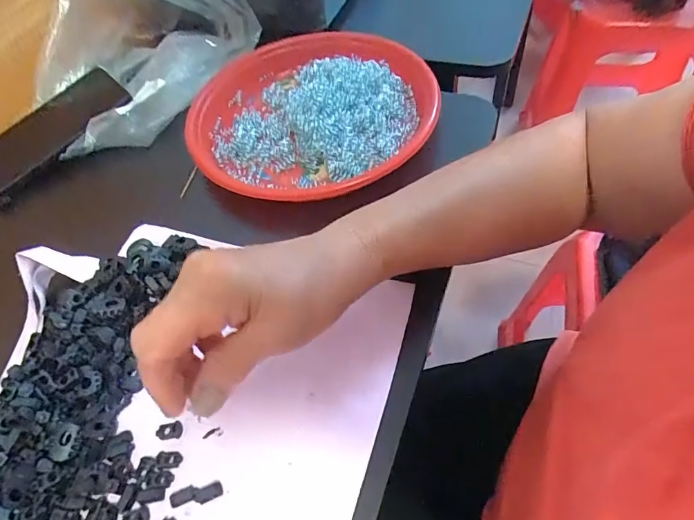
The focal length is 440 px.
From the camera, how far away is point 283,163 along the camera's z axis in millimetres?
411

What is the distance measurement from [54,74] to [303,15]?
282mm

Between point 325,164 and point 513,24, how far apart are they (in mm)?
665

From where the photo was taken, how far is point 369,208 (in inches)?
11.05

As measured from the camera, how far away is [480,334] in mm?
1012

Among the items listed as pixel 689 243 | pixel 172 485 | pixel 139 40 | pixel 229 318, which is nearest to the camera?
pixel 229 318

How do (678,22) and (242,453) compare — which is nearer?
(242,453)

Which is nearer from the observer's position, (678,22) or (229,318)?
(229,318)

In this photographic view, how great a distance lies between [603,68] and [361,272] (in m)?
1.329

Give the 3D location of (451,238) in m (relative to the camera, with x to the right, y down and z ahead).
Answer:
(0.068, -0.014, 0.291)

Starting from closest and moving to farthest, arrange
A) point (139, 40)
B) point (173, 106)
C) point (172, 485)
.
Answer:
point (172, 485), point (173, 106), point (139, 40)

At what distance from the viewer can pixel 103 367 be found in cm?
30.4

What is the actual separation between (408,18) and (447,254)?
1.896 ft

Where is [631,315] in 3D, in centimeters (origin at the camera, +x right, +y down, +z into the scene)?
(15.9, 3.1, 24.8)

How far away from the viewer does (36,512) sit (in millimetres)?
255

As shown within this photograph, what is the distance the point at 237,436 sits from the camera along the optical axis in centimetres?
28.0

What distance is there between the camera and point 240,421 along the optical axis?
0.285 m

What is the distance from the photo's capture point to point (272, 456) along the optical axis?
0.889 ft

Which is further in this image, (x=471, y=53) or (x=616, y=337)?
(x=471, y=53)

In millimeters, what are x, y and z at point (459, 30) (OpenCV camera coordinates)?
(205, -418, 810)

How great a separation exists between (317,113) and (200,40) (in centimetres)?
21.8

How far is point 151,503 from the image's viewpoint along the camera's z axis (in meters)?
0.263

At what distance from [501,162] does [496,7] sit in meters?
0.592
